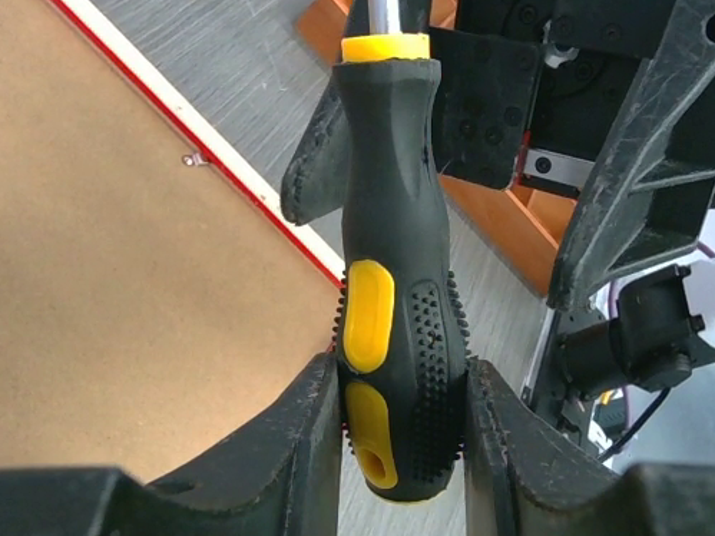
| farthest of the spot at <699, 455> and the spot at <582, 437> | the spot at <699, 455> |
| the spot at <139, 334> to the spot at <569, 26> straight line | 26.0 centimetres |
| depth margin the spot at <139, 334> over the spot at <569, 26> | 15.2 centimetres |
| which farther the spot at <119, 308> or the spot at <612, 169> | the spot at <119, 308> |
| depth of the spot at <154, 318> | 34.8 centimetres |
